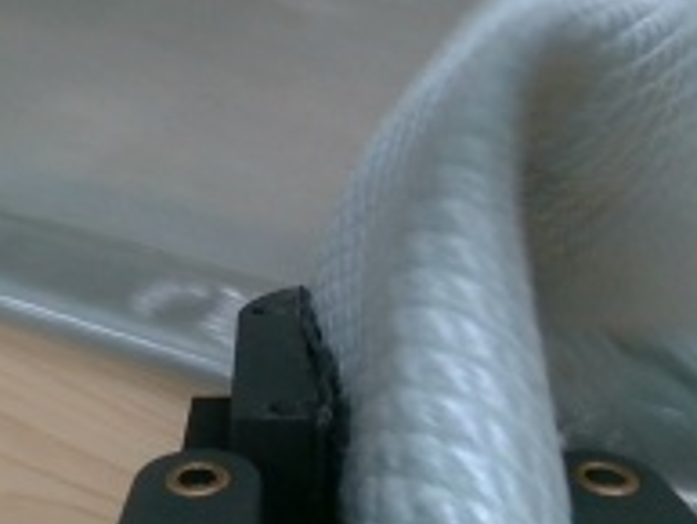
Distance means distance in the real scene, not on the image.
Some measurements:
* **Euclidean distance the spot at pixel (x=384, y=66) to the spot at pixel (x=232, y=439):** 16.3 centimeters
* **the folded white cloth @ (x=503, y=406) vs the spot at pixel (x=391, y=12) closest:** the folded white cloth @ (x=503, y=406)
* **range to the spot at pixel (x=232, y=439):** 7.9 centimeters
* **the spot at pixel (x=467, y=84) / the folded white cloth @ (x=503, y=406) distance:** 3.5 centimeters
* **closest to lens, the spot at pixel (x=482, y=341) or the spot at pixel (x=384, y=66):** the spot at pixel (x=482, y=341)
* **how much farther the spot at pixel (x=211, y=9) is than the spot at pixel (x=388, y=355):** 16.0 centimeters
